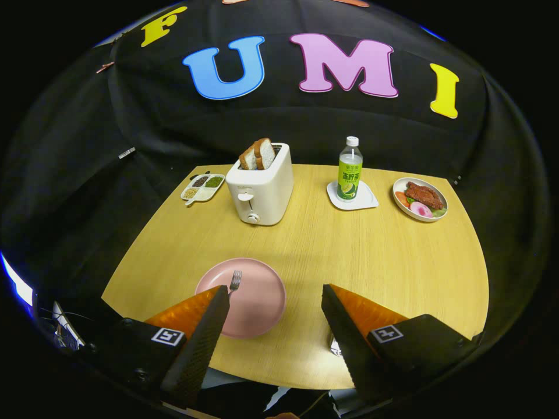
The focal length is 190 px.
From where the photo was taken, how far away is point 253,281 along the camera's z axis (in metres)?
0.380

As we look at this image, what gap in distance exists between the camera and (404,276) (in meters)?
0.330

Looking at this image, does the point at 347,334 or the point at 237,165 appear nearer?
the point at 347,334

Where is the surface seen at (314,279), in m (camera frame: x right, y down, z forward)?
(0.075, 0.167, 0.372)

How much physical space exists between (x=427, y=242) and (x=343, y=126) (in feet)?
1.693

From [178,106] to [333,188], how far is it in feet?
2.400

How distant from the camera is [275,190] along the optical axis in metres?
0.441

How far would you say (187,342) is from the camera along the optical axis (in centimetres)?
6.2

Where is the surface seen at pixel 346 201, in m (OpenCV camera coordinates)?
(0.193, -0.029, 0.529)

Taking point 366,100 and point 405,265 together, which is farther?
point 366,100

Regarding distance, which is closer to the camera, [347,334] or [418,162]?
[347,334]

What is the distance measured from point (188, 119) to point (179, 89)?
6.72 inches

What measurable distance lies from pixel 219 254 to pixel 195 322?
1.290 ft

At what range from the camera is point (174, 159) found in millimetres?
854

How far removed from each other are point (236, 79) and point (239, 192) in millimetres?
491

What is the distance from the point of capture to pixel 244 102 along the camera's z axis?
58.5 cm

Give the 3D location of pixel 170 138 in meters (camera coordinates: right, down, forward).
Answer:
(-0.528, -0.405, 0.768)

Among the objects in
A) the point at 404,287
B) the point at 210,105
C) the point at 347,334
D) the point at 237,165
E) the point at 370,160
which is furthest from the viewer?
the point at 370,160

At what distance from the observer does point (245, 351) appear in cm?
26.3

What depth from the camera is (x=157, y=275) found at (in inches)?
16.24

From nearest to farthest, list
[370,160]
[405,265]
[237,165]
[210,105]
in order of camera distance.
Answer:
[405,265]
[237,165]
[210,105]
[370,160]

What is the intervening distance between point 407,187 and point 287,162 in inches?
15.90

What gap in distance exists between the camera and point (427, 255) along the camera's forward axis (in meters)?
0.354
